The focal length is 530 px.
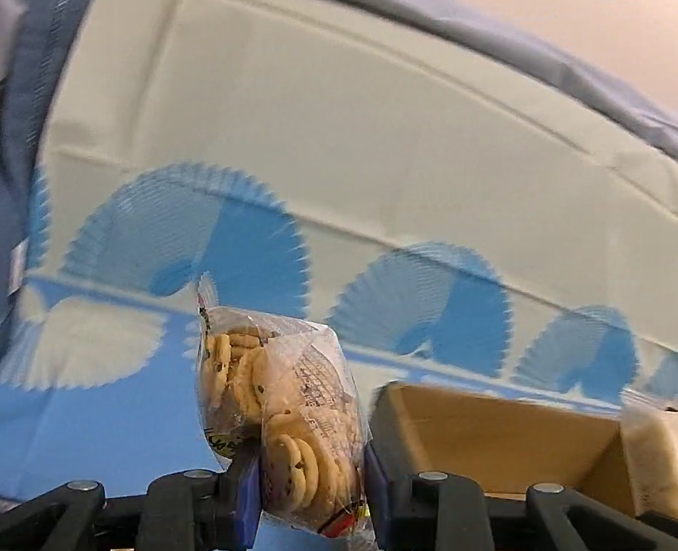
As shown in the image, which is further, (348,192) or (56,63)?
(348,192)

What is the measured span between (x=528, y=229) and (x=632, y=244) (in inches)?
8.65

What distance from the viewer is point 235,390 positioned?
13.6cm

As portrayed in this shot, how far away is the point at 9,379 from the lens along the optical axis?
42.5cm

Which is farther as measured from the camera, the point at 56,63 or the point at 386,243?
the point at 386,243

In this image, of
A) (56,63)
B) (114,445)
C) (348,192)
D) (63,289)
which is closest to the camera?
(114,445)

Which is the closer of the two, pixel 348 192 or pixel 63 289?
pixel 63 289

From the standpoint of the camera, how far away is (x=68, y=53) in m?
0.48

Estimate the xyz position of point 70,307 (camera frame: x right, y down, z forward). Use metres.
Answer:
(-0.296, 0.031, 0.534)

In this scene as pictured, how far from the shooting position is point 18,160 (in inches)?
18.65

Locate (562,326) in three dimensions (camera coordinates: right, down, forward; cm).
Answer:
(33.7, 7.2, 74.4)

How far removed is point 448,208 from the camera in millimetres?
652

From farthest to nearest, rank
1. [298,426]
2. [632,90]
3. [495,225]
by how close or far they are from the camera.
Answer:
[632,90]
[495,225]
[298,426]

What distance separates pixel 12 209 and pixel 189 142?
0.20 m

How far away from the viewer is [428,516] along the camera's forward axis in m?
0.09

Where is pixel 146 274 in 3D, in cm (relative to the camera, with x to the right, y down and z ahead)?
(-21.2, -0.3, 55.8)

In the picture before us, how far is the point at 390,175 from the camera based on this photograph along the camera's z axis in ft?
2.04

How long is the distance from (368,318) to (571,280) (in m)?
0.32

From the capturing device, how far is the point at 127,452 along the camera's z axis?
402mm

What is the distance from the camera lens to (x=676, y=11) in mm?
807

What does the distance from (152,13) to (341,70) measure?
0.23 m

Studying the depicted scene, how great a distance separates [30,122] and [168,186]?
0.563 ft

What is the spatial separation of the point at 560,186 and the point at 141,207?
0.55 metres
